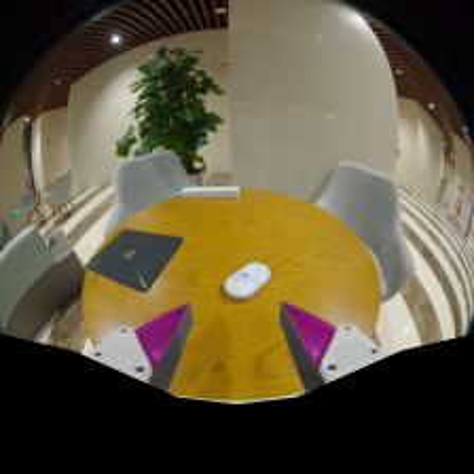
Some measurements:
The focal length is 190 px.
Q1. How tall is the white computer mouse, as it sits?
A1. 0.024 meters

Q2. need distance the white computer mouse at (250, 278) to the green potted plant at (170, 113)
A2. 1.573 meters

